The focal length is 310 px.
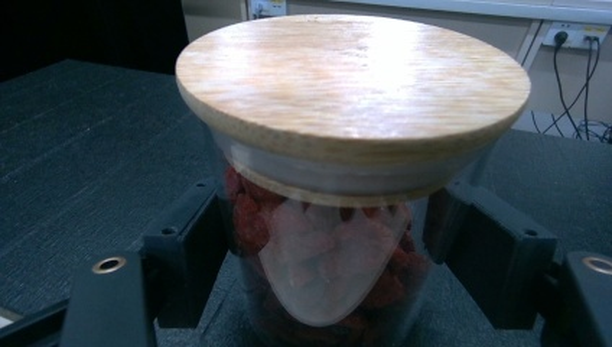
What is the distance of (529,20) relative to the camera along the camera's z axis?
1.25 metres

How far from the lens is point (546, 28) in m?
1.24

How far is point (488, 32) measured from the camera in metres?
1.33

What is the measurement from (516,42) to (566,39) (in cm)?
16.7

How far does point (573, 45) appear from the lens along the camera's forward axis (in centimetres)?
123.9

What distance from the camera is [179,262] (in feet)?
0.23

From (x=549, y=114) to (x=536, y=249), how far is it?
5.701 feet

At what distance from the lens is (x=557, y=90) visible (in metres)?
1.35

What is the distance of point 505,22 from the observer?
1.28 metres

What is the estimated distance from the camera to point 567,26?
1214 millimetres

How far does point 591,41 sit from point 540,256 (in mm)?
1645

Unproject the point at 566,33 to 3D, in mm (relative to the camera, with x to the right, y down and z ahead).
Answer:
(1030, -552, 1225)

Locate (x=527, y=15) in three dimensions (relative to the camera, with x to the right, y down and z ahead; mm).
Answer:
(884, -631, 1232)
